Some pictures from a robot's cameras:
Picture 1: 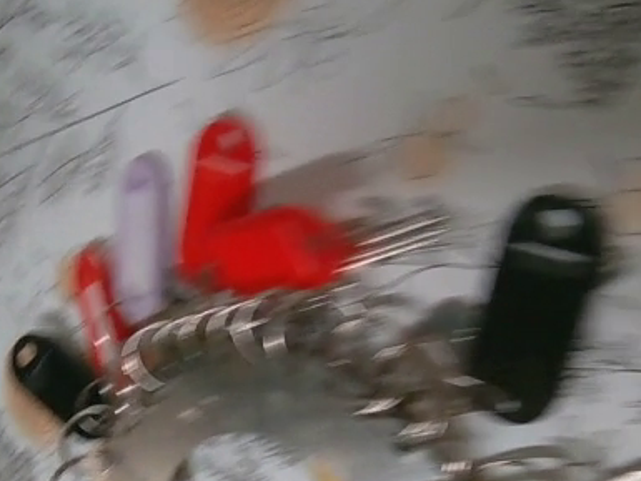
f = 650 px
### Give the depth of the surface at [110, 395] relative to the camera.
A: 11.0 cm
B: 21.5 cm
B: 21.5 cm

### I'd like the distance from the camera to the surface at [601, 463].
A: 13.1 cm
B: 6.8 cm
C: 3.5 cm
A: 13.1 cm

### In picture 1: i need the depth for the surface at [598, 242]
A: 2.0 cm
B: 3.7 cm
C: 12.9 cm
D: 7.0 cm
C: 12.9 cm

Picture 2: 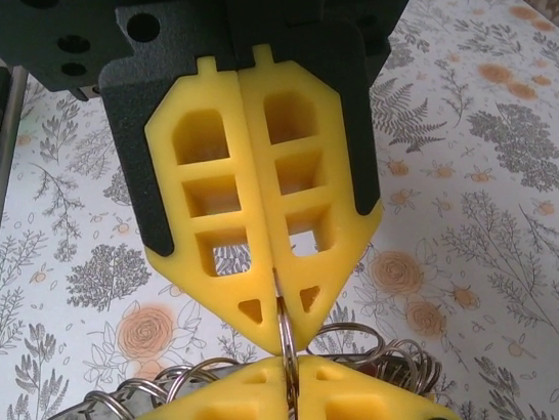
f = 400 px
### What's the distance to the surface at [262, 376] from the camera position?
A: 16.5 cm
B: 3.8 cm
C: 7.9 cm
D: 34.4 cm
C: 7.9 cm

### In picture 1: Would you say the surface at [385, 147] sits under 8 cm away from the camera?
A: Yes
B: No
B: No

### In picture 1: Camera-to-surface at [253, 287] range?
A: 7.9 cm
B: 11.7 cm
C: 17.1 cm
C: 17.1 cm

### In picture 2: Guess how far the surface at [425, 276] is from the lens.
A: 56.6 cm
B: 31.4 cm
B: 31.4 cm

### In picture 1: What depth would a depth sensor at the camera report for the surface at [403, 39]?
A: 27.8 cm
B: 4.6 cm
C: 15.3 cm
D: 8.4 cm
C: 15.3 cm

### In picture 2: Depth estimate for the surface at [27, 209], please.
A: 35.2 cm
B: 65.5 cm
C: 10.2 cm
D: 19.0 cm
A: 35.2 cm

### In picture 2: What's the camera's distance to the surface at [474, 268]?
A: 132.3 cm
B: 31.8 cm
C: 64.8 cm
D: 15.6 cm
B: 31.8 cm

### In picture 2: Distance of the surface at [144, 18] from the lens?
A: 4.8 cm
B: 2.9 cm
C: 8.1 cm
C: 8.1 cm

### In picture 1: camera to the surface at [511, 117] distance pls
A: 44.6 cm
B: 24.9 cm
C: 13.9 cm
C: 13.9 cm

